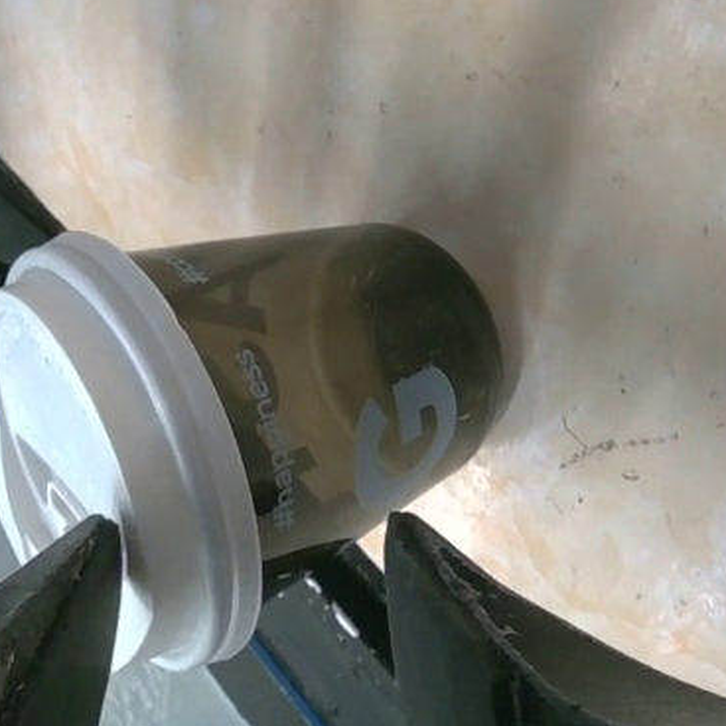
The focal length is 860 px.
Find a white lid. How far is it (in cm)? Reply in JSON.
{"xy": [97, 395], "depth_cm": 14.0}
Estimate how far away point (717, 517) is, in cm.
16.8
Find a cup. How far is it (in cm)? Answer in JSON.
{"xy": [241, 389], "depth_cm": 15.2}
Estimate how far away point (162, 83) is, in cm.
28.4
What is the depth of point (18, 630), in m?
0.092
